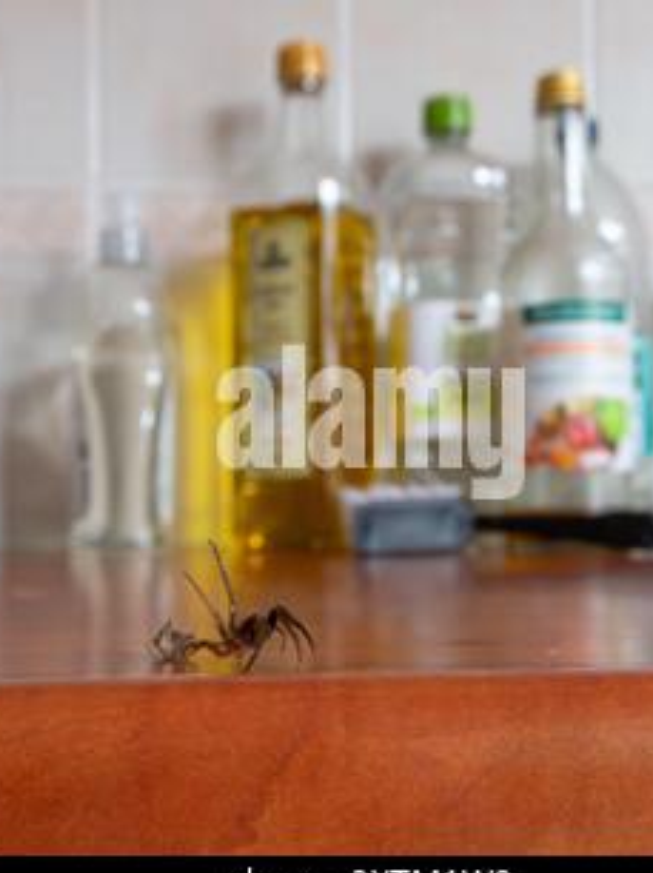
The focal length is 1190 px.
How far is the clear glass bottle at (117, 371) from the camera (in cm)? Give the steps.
Edge pixels: (128, 197), (119, 545)
Actual size ≈ 22.4 cm
Apparent size = √((128 − 119)² + (545 − 197)²) = 348 px
Depth = focal length × actual size / apparent size = 1190 × 22.4 / 348 = 76.6 cm
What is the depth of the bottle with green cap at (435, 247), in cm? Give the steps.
Edge pixels: (443, 91), (443, 367)
Actual size ≈ 18.8 cm
Apparent size = 367 − 91 = 276 px
Depth = focal length × actual size / apparent size = 1190 × 18.8 / 276 = 81.1 cm
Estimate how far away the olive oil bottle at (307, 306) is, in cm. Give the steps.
Edge pixels: (301, 38), (301, 549)
Actual size ≈ 32.1 cm
Apparent size = 549 − 38 = 511 px
Depth = focal length × actual size / apparent size = 1190 × 32.1 / 511 = 74.8 cm
